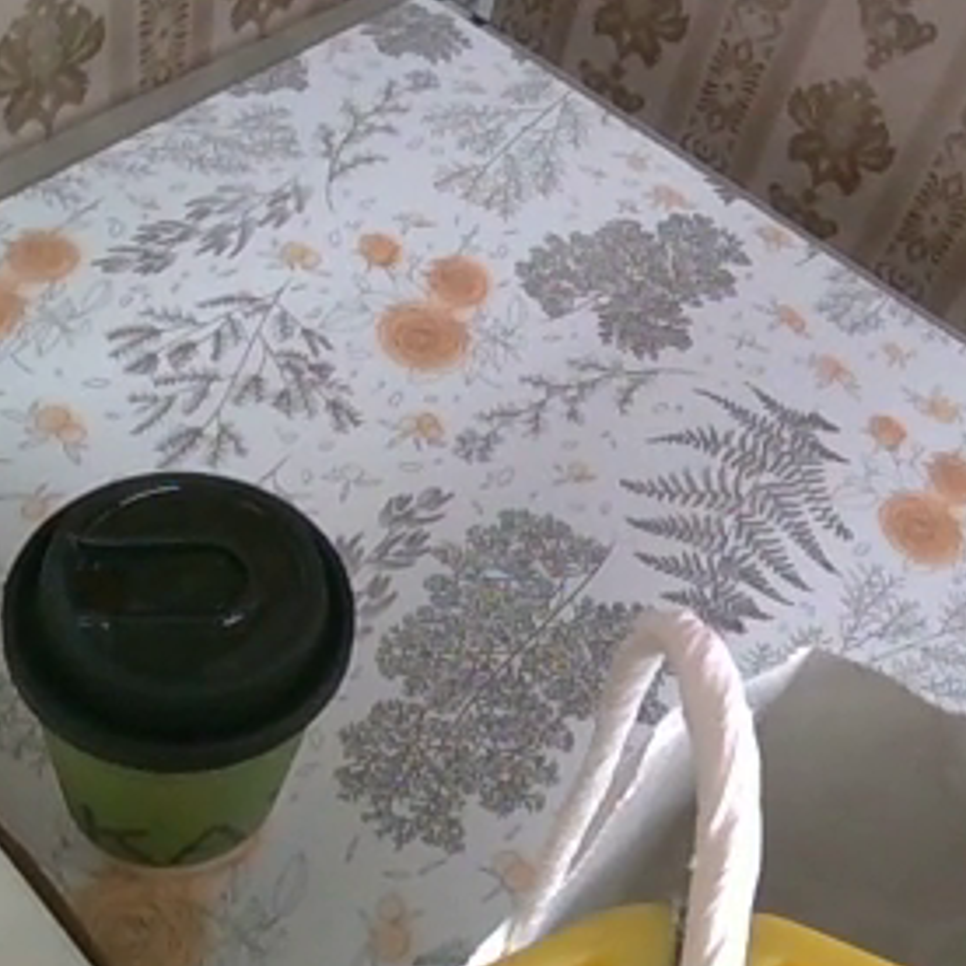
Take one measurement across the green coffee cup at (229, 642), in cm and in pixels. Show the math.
Actual span ≈ 8.3 cm
Opposite edges: (43, 723), (348, 592)
Apparent span = √((348 − 43)² + (723 − 592)²) = 332 px
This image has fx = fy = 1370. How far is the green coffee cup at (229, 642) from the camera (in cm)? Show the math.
Distance = focal length × actual span / apparent span = 1370 × 8.3 / 332 = 34.3 cm
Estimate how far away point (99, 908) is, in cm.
41.1
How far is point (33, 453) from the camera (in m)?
0.506
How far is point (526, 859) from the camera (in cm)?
46.3
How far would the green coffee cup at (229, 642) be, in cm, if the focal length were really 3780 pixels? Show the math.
Distance = focal length × actual span / apparent span = 3780 × 8.3 / 332 = 94.5 cm
